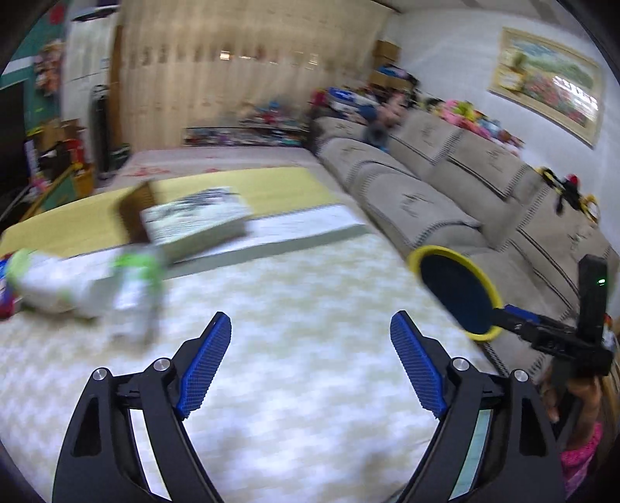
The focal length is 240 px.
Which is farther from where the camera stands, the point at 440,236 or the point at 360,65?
the point at 360,65

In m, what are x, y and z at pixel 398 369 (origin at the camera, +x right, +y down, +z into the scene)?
(0.086, 0.108, 0.194)

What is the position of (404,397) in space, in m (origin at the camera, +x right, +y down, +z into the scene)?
(0.087, 0.127, 0.172)

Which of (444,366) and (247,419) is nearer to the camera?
(444,366)

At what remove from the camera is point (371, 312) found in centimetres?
24.2

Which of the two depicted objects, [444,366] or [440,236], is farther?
[440,236]

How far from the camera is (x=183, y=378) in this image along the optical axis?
65mm

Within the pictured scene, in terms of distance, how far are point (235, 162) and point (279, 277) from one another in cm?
182.0

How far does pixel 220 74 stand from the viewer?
1.903m

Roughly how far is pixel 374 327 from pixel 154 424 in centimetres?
21.6

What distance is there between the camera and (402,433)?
146mm

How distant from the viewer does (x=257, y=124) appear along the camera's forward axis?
223.4cm

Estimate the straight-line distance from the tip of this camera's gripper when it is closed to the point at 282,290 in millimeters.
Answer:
111

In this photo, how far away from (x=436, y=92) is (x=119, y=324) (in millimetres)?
2636

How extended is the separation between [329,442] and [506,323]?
0.206 metres

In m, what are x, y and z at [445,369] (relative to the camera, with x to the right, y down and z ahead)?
(0.048, 0.040, 0.067)

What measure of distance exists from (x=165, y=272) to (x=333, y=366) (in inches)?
7.52

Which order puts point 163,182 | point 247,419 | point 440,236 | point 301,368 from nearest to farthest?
point 247,419 < point 301,368 < point 163,182 < point 440,236

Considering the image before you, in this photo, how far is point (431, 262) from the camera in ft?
1.545

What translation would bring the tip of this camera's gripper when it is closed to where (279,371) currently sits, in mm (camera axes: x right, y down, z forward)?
(-22, 59, 45)

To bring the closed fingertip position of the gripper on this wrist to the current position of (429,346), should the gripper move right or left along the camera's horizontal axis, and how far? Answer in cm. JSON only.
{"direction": "right", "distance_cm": 4.7}

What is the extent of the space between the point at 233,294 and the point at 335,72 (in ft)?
9.680

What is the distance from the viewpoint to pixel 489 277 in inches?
30.90

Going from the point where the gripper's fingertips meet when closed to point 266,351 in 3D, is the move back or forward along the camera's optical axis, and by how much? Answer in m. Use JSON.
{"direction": "forward", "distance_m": 0.056}

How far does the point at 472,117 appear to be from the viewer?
1328 mm

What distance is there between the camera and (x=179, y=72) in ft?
5.487

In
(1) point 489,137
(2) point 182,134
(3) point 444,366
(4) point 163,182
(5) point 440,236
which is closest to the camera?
(3) point 444,366
